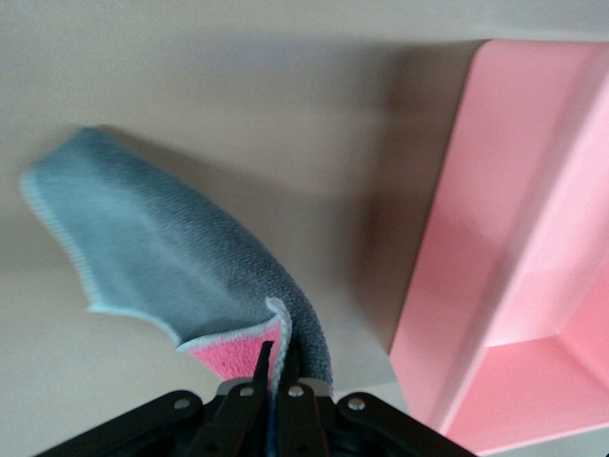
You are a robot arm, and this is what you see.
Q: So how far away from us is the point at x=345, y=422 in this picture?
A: Around 0.105m
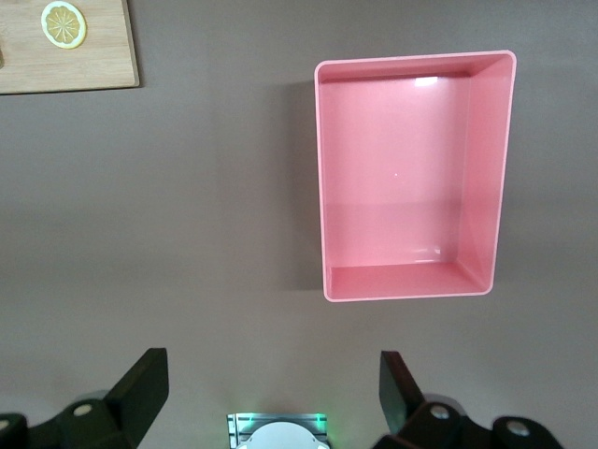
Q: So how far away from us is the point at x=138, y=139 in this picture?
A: Around 0.556m
